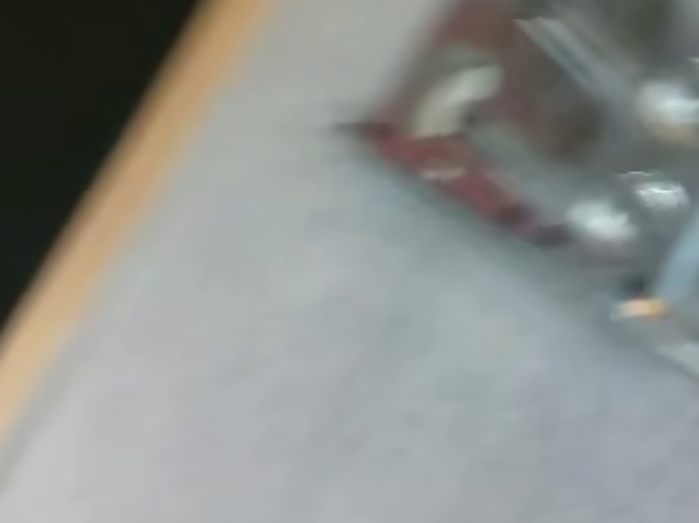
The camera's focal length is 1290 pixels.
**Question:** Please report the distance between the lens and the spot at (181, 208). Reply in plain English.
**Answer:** The spot at (181, 208) appears at a camera distance of 70.8 centimetres.

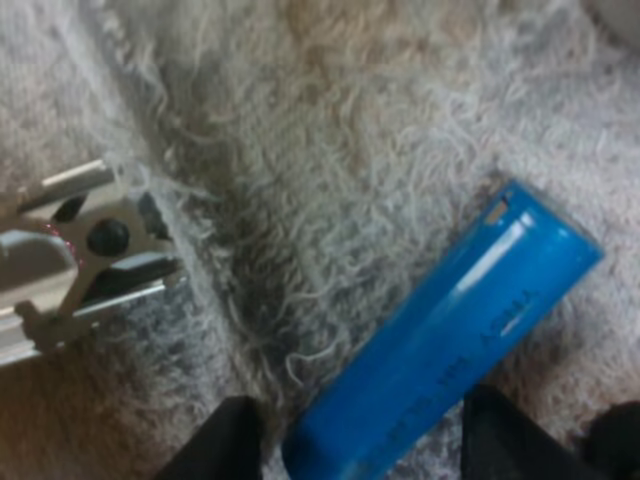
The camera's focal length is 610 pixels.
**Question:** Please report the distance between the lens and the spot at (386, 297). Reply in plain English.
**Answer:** The spot at (386, 297) appears at a camera distance of 10.5 centimetres.

